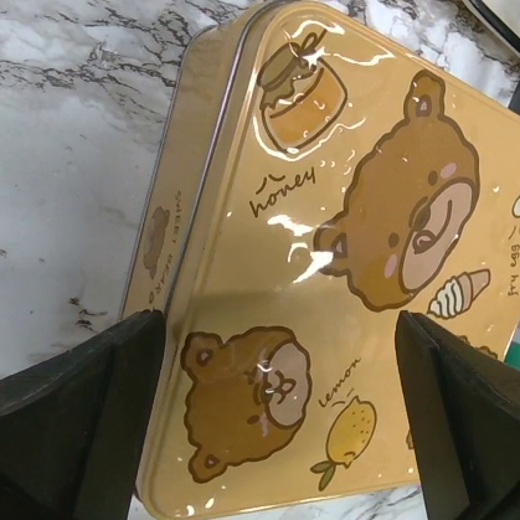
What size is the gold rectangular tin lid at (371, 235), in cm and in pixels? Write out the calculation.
Physical span ≈ 17.6 cm
Opposite edges: (297, 500), (421, 61)
Apparent span = sqrt((421 - 297)^2 + (500 - 61)^2) = 456 px
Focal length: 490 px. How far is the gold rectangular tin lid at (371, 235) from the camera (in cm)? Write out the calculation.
Distance from the camera = focal length * physical span / apparent span = 490 * 17.6 / 456 = 18.9 cm
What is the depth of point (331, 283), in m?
0.177
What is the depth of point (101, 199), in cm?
19.0
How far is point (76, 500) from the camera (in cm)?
9.1
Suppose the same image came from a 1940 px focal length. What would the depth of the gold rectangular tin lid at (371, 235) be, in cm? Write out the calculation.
Distance from the camera = focal length * physical span / apparent span = 1940 * 17.6 / 456 = 74.9 cm
